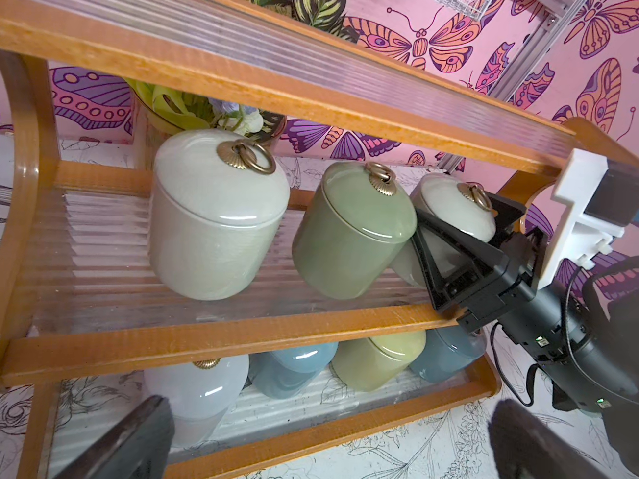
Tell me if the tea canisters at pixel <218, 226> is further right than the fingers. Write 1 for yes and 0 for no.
0
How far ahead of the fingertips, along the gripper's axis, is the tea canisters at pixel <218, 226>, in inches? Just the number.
3.3
